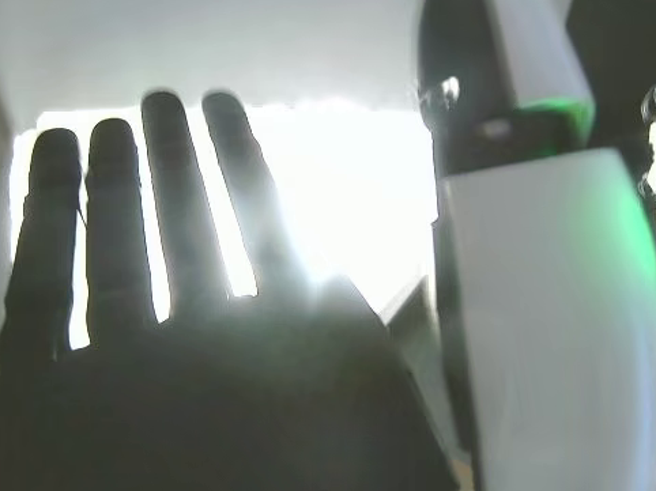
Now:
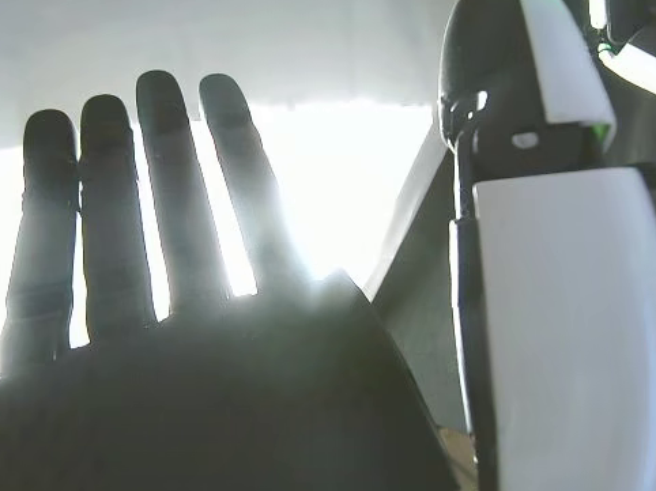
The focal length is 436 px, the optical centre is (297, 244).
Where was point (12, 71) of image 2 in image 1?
[121, 63]
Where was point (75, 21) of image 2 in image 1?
[187, 24]
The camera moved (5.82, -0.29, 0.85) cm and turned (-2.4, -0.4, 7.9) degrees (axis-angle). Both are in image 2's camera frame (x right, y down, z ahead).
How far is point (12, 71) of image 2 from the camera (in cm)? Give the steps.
In image 1: (121, 63)
Lens distortion: too large to triangulate
Estimated depth ≈ 29.8 cm
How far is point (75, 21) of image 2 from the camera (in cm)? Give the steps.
In image 1: (187, 24)
Lens distortion: too large to triangulate
Estimated depth ≈ 31.0 cm
